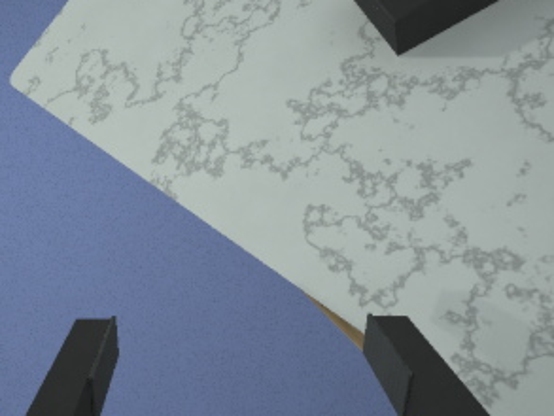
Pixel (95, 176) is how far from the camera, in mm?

1350 millimeters from the camera.

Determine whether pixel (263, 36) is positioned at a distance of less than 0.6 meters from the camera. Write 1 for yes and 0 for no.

1

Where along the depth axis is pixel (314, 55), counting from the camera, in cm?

Roughly 26.2 centimeters from the viewpoint.

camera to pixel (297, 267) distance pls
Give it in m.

Looks like 0.212 meters.

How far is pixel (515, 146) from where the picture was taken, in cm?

Roughly 20.6 centimeters.

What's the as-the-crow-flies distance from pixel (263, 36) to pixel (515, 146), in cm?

roughly 16.1 centimeters

